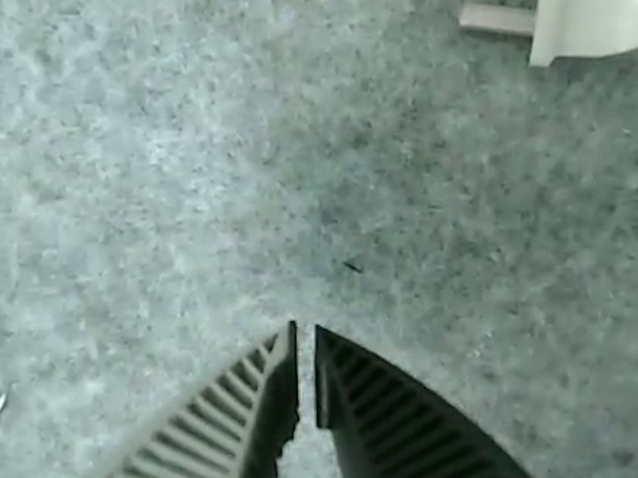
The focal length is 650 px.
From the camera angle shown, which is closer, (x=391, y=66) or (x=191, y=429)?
(x=191, y=429)

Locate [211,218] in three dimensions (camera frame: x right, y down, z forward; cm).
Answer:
(-2.3, -0.4, 14.4)

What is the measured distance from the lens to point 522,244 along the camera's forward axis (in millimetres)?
137

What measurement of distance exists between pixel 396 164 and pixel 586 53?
0.043m

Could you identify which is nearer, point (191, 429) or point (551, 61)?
point (191, 429)

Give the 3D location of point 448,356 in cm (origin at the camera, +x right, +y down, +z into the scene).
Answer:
(2.8, 2.6, 14.1)

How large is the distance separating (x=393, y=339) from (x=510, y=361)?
2.6cm

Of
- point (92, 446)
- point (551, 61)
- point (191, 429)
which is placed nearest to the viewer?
point (191, 429)

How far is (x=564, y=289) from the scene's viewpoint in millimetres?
137

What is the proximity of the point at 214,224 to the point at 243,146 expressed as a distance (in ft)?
0.059

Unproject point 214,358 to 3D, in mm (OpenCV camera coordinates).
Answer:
(-23, 26, 147)

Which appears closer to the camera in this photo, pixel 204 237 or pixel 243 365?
pixel 243 365

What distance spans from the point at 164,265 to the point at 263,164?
31mm

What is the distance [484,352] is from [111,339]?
8.2 centimetres

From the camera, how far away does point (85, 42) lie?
14.2cm

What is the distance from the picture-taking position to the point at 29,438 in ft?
0.506

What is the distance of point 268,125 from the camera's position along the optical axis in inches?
5.50

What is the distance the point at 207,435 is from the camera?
0.313ft

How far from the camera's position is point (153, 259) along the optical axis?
14.6 centimetres

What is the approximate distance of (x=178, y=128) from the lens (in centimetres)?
14.2

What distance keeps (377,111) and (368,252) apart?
0.098 ft

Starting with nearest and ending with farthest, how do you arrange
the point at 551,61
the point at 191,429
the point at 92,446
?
1. the point at 191,429
2. the point at 551,61
3. the point at 92,446

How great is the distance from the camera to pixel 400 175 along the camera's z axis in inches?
5.42
